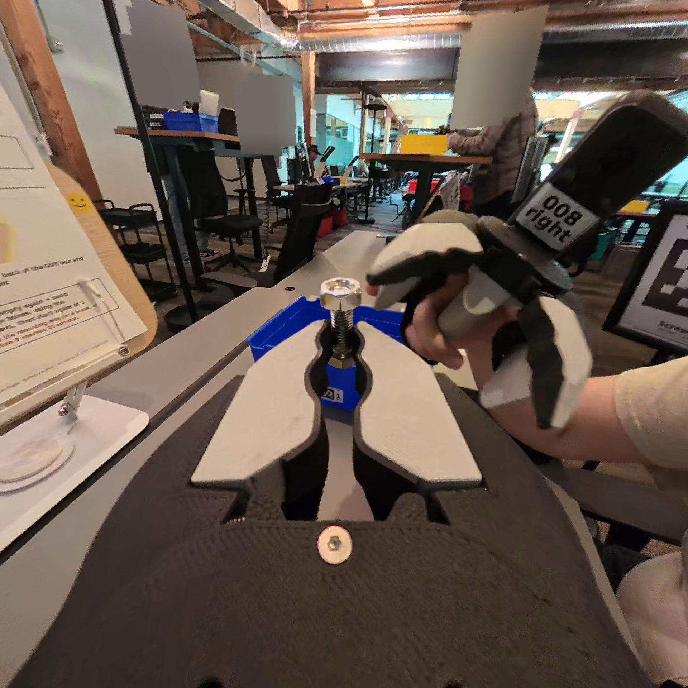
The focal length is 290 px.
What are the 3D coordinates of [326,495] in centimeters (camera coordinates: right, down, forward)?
(-2.1, 18.7, 35.7)

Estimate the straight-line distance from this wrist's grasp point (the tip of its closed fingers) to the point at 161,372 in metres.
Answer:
0.53

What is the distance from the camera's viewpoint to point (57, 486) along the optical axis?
345mm

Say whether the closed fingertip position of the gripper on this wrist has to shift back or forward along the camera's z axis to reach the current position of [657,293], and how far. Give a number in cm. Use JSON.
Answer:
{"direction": "forward", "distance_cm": 51.2}

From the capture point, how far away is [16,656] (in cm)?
23.0

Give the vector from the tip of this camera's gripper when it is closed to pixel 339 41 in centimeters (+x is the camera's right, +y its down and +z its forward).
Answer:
(-7.8, -487.7, 451.1)

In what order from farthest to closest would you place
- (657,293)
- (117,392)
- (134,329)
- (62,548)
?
1. (657,293)
2. (117,392)
3. (134,329)
4. (62,548)

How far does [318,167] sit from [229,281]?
387.2 cm

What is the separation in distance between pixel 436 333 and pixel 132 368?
58.1cm

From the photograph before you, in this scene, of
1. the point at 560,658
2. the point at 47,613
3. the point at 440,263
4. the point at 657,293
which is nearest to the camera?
the point at 560,658

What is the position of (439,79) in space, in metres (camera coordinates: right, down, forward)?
(1.654, -4.577, 5.000)

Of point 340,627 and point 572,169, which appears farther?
point 572,169

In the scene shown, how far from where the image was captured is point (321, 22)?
4671 mm

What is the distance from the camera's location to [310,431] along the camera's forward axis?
0.246ft

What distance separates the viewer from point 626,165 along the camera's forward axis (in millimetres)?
153

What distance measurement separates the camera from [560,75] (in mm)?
4467

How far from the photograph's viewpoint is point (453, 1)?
4.07 metres

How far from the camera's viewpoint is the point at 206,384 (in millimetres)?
521

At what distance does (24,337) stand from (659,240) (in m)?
1.09

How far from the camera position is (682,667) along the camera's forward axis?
27.0cm

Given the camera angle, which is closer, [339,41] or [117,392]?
[117,392]

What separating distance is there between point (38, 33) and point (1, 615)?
3244 mm

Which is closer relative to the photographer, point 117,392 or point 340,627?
point 340,627

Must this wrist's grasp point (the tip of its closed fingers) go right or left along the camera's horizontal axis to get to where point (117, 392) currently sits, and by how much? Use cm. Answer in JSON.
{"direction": "left", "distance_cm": 38.5}

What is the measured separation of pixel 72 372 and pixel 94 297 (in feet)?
0.31

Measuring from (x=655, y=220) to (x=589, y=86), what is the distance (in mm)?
6807

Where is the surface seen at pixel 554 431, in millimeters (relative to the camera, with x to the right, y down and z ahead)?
(266, 110, 365)
